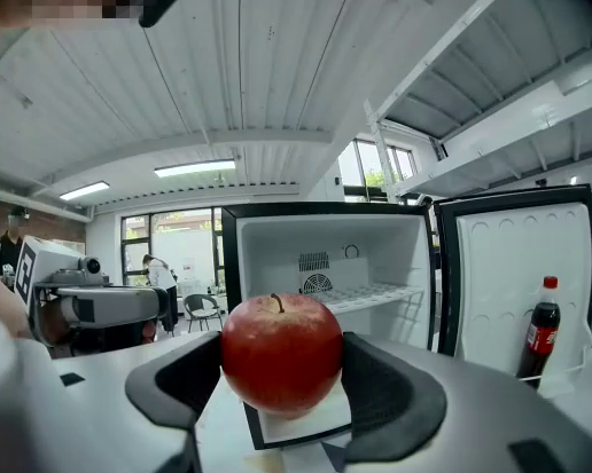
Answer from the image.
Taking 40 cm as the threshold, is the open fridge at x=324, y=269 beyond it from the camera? yes
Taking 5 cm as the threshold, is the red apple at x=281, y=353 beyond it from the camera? yes
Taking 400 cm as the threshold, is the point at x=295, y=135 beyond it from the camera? no
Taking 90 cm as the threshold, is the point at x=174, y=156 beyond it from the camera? yes
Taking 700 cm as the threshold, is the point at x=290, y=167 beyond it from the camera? no
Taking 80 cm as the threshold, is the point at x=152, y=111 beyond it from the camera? yes
